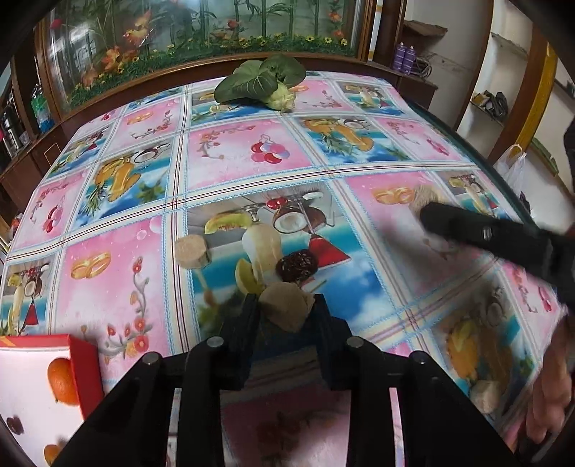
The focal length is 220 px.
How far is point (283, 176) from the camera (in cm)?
19.7
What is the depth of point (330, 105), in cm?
31.9
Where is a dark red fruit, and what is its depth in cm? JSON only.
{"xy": [296, 266], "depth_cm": 13.1}
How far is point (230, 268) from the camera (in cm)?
14.3
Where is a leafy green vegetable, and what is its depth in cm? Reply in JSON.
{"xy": [262, 81], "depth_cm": 25.3}
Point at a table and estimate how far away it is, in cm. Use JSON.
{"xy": [359, 125], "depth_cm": 28.0}
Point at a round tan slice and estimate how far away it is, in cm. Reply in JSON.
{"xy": [192, 251], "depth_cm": 13.4}
